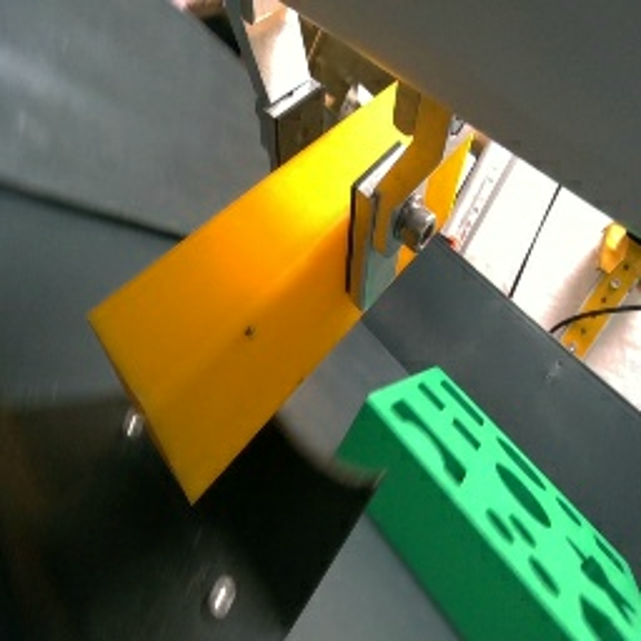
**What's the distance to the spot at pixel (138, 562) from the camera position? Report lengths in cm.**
14.9 centimetres

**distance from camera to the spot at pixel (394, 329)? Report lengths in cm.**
58.5 centimetres

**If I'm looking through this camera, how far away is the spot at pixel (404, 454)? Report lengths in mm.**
261 millimetres

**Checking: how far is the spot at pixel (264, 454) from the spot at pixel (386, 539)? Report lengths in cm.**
13.5 centimetres

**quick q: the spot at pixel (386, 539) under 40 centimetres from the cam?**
yes

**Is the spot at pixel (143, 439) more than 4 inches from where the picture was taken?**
yes

